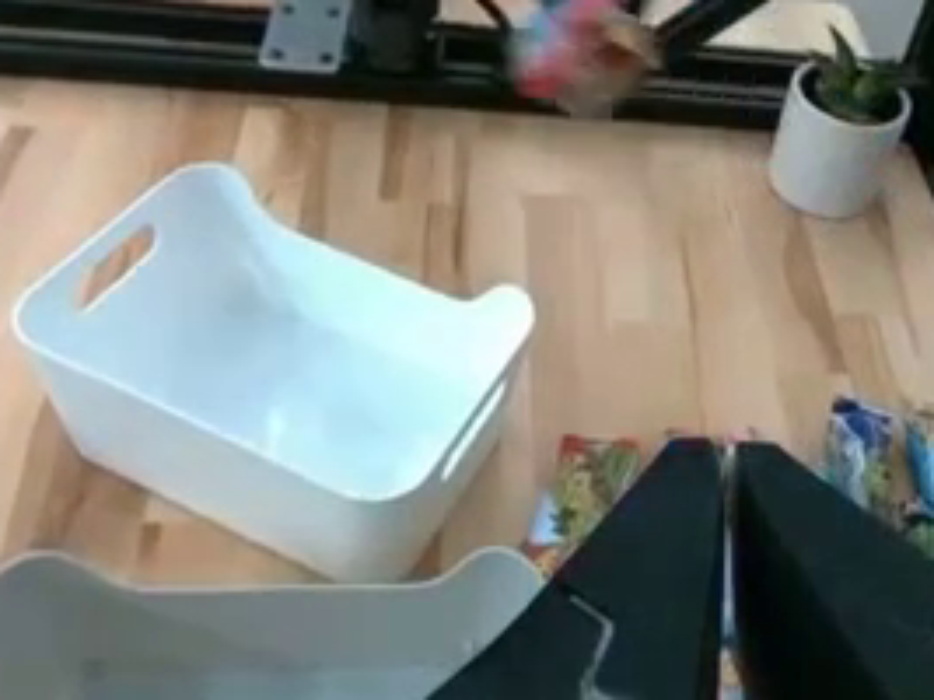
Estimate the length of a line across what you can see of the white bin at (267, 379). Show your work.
Physical size ≈ 13.1 cm
Edge pixels: (197, 513), (312, 238)
Size in pixels = √((312 - 197)² + (513 - 238)²) = 298 px
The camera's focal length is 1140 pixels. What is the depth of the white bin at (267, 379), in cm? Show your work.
Distance = focal length · physical size / size in pixels = 1140 · 13.1 / 298 = 50.1 cm
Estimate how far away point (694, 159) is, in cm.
74.3
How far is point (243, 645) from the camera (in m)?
0.430
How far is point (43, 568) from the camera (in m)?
0.384
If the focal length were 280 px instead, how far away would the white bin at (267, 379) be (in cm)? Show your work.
Distance = focal length · physical size / size in pixels = 280 · 13.1 / 298 = 12.3 cm
